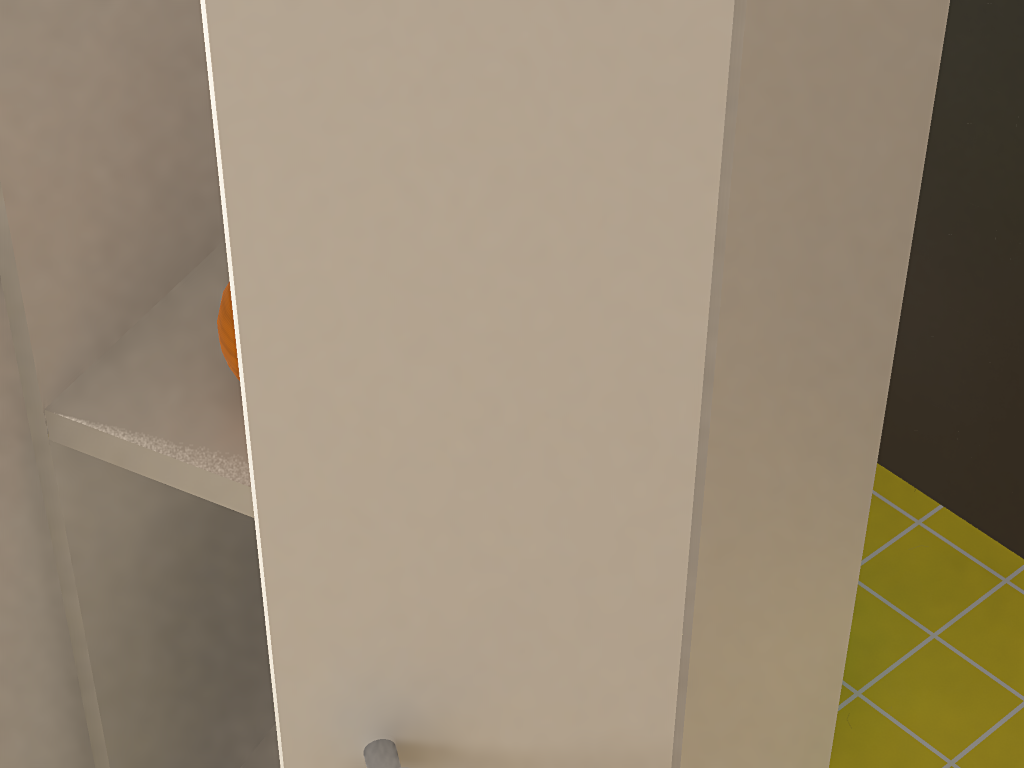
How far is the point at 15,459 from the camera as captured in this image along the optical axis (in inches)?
28.19

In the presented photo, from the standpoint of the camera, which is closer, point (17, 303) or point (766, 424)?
point (766, 424)

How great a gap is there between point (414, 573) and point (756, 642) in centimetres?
18.9

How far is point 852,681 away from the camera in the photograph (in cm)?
103.5

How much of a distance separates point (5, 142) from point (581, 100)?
249mm

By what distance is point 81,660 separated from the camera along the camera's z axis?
32.20 inches

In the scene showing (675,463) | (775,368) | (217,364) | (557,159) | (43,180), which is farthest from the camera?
(217,364)

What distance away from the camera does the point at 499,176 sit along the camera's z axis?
0.500 m

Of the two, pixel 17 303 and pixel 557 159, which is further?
pixel 17 303

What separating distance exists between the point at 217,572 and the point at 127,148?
0.755ft

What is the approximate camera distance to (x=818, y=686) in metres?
0.862

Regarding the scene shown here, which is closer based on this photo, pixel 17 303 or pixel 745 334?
pixel 745 334

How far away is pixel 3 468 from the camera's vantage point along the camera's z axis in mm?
698

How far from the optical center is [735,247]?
0.552 metres

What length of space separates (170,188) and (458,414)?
257 mm

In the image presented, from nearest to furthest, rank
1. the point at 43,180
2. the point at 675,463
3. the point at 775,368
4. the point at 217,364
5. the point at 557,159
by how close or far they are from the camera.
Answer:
the point at 557,159
the point at 675,463
the point at 775,368
the point at 43,180
the point at 217,364

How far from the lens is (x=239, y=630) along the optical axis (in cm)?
92.7

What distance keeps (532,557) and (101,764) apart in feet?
1.120

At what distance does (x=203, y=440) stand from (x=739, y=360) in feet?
0.709

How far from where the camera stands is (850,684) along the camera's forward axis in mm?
1033

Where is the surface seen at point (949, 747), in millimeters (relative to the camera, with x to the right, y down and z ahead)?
(211, 176, 1002)

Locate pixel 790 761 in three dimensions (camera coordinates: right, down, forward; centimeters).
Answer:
(11.5, 15.6, 85.6)

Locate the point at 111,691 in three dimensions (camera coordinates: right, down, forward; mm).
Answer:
(-162, 124, 838)
